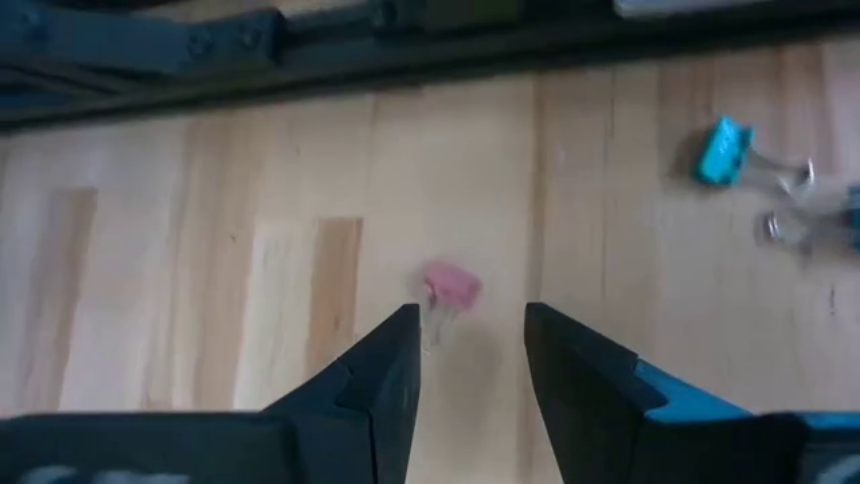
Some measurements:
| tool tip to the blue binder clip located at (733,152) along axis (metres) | 0.015 |
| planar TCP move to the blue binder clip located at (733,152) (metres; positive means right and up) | (0.066, 0.040) |
